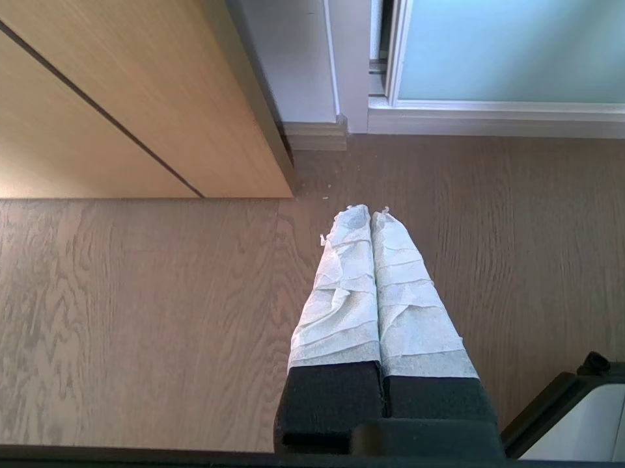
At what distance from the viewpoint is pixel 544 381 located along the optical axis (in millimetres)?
620

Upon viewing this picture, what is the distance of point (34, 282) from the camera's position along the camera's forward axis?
0.730 meters

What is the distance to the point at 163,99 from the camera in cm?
42.2

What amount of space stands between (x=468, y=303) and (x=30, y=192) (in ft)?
2.443

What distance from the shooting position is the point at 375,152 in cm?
73.2

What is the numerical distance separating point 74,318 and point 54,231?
0.531ft

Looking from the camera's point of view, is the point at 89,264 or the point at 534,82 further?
the point at 89,264

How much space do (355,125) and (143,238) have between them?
40.9cm

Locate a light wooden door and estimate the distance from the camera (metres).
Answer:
(71,98), 0.423 metres

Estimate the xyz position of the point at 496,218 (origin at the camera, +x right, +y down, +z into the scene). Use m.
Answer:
(0.303, -0.025, 0.685)

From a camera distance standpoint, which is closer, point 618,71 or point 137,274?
point 618,71

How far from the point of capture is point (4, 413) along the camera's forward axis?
68.2 centimetres

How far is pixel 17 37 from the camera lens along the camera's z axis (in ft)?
1.111

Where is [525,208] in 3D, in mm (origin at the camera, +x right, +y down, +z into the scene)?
(352, -41, 684)

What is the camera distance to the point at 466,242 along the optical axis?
68.0 cm

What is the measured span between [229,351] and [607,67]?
676 mm

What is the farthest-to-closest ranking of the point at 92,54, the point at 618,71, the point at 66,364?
the point at 66,364 → the point at 618,71 → the point at 92,54

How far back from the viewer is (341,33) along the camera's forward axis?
1.620 feet
